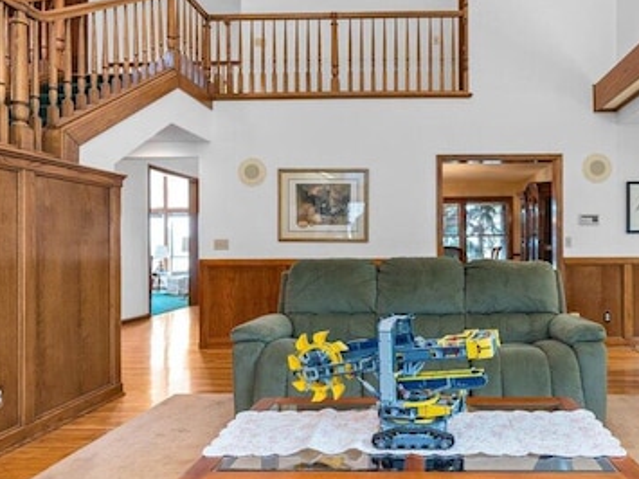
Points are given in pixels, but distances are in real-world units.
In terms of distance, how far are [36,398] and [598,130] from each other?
17.4 ft

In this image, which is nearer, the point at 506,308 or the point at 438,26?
the point at 506,308

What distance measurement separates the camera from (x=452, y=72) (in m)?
5.95

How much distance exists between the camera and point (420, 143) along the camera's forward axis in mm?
5851

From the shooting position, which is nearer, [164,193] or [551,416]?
[551,416]

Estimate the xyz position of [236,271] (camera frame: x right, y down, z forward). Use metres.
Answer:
(-0.83, 0.34, 6.14)

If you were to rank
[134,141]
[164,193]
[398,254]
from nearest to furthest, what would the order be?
1. [134,141]
2. [398,254]
3. [164,193]

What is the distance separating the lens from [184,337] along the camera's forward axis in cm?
686

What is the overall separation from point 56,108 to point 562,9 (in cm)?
473

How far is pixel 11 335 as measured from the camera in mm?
3249

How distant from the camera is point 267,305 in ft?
19.8

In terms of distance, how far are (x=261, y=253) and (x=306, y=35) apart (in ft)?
8.24

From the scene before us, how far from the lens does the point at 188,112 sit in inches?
224

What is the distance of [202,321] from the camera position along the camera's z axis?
20.1ft

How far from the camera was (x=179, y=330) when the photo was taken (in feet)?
24.5

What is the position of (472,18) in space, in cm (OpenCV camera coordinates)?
(162, -232, 581)

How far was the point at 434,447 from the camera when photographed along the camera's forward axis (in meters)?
1.44

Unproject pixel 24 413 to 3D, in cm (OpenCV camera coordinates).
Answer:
(-155, 94, 331)

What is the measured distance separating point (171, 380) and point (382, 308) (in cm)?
209

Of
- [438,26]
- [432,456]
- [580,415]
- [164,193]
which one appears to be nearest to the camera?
[432,456]

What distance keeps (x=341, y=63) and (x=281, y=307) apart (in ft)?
15.4

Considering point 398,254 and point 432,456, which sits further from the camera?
point 398,254

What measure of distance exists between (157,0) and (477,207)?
7080mm
